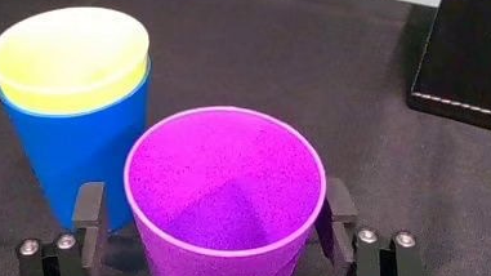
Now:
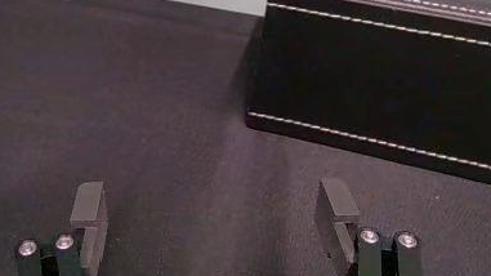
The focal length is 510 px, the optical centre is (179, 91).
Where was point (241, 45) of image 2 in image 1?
[396, 30]
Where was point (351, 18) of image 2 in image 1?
out of view
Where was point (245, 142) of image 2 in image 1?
[407, 122]
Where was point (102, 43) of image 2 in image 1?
[256, 22]
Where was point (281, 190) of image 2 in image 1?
[449, 170]
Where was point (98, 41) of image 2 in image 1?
[252, 21]
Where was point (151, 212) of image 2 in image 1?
hidden
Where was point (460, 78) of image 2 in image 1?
out of view
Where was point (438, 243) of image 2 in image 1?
out of view
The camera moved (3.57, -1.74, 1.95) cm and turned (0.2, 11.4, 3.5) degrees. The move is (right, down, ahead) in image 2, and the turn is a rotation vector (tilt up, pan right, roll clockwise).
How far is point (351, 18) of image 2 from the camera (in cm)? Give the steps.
Same point in image 1: out of view, so can't triangulate
Depth ~ 25.4 cm
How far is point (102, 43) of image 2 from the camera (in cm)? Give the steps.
Same point in image 1: (256, 22)
Lens distortion: small
Without the rotation = (256, 22) rotated by (-0.2, -11.4, -3.5) degrees = (150, 23)
Shift in x = 150 - 102 = 48 px
Pixels from centre = 150 - 179 = -29 px
Depth = (focal length * move right - pixels from centre * move ahead) / shift = (510 * 3.57 - (-29) * 1.95) / 48 = (1820.7 - (-56.55)) / 48 = 1877.25 / 48 = 39.1 cm
